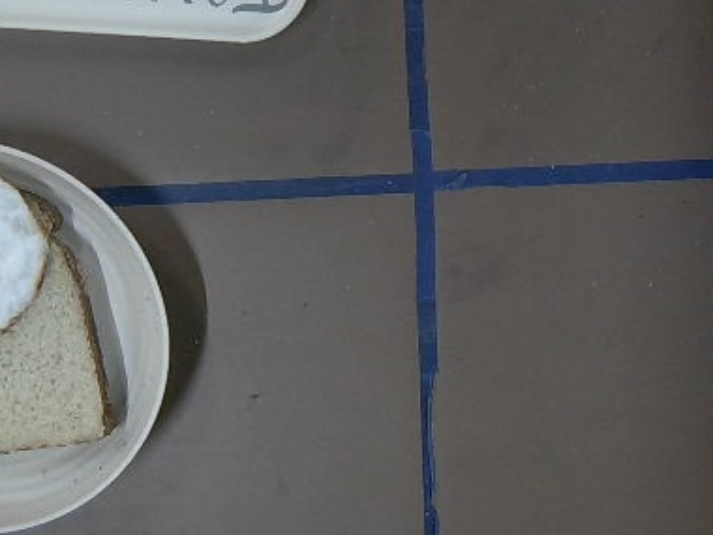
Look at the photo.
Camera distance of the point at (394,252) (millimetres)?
453 millimetres

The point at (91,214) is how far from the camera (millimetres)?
442 millimetres

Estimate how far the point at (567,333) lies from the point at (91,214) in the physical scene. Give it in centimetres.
25.1 centimetres

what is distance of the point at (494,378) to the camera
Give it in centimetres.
46.1 centimetres

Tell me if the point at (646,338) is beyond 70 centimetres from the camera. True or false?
False

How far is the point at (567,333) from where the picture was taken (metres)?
0.456 metres

